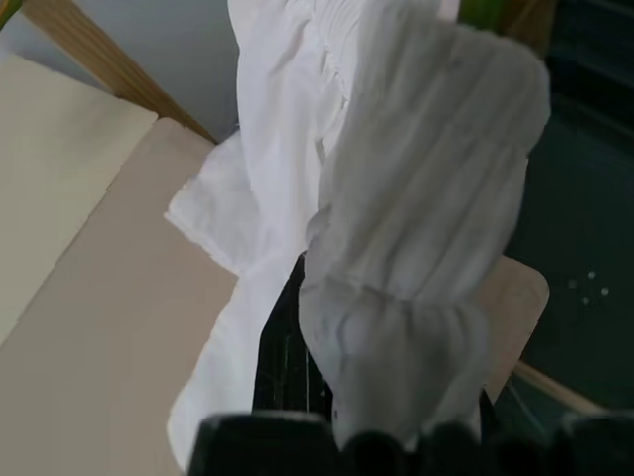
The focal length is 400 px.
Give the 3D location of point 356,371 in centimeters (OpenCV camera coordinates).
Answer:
(0.8, 2.6, 7.8)

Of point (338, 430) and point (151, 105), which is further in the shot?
point (151, 105)

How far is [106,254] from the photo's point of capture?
1.327ft

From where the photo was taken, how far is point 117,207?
42.9cm

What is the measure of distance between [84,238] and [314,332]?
1.417 feet

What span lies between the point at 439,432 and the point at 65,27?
1.501ft

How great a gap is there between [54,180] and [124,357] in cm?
28.0

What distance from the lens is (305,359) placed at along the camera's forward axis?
7.4 cm

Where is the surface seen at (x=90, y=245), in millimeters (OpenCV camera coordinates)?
(-239, 8, 420)

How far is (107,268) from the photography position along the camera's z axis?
395 millimetres

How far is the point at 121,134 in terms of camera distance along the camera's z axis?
0.48 meters

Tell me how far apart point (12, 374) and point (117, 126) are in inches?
11.63

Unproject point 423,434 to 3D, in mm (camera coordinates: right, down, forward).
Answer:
(16, 30, 61)

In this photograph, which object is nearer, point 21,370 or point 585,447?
point 585,447

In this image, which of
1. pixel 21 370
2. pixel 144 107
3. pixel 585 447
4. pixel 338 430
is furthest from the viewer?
pixel 144 107

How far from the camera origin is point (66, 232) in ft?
1.45

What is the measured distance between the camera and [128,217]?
415 mm

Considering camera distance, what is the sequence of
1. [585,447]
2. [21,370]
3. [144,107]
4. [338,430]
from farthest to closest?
[144,107]
[21,370]
[338,430]
[585,447]

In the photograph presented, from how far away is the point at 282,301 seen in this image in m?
0.08

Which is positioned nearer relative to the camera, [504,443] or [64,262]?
[504,443]

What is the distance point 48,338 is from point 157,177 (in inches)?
7.54

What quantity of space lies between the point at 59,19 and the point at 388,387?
42.8 centimetres

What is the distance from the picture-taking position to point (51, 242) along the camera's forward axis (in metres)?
0.45
